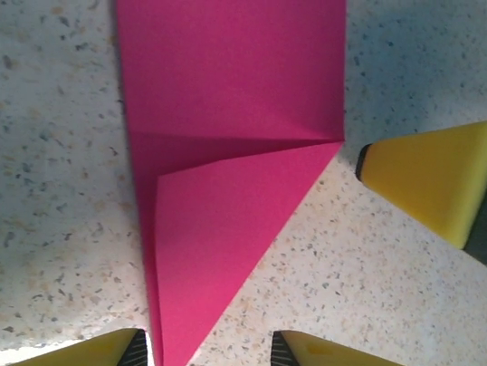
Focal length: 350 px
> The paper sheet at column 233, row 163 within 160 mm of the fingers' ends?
Yes.
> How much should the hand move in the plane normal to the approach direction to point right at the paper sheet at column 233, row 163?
9 mm to the right, 27 mm up.
